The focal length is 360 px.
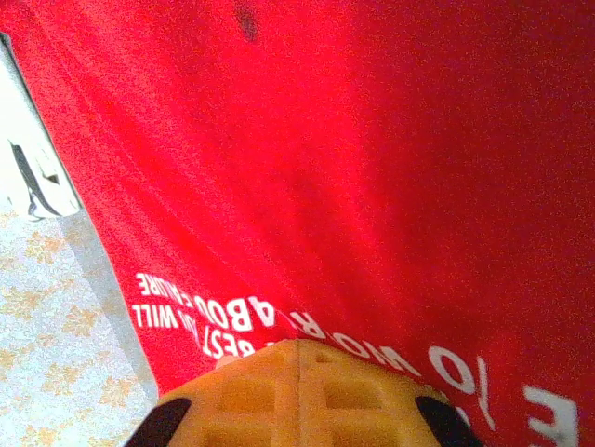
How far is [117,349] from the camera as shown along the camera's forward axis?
0.656 meters

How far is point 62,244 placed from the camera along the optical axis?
2.087 ft

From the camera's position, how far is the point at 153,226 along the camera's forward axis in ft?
0.367

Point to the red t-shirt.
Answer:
(373, 140)

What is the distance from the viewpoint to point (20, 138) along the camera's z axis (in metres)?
0.308

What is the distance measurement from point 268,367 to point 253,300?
0.024 meters

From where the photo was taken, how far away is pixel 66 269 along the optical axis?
2.076ft

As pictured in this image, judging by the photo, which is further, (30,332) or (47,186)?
(30,332)

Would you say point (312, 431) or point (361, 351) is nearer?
point (312, 431)

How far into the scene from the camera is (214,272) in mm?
105

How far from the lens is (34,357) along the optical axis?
1.930 feet

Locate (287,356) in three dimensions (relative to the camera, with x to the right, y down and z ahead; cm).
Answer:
(-0.3, 3.0, 8.0)

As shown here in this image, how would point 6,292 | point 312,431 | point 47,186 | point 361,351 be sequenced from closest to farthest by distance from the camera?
point 312,431 → point 361,351 → point 47,186 → point 6,292

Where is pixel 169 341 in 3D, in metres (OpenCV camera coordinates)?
(-0.049, 0.045, 0.134)

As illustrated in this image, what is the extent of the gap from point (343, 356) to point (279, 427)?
0.027 m

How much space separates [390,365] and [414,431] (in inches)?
0.72

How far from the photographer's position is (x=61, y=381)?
23.75 inches

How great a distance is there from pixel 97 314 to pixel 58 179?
16.60 inches
